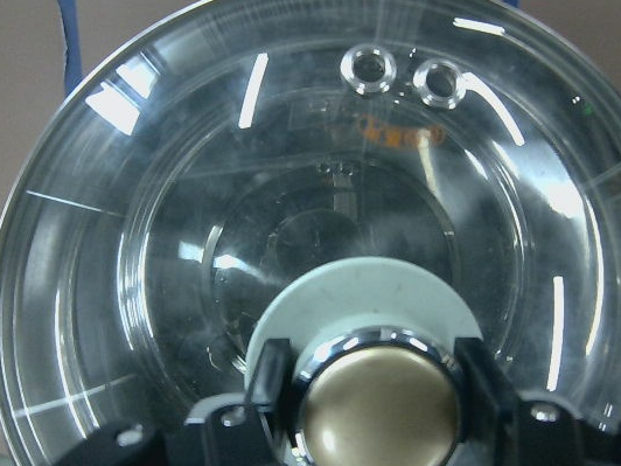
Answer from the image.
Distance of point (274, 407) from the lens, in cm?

11.9 cm

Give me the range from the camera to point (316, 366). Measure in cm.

12.9 cm

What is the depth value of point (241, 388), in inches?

7.9 in

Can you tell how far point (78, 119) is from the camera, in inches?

6.8 in

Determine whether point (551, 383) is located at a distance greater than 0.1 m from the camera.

Yes

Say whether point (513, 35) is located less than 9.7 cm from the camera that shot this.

No

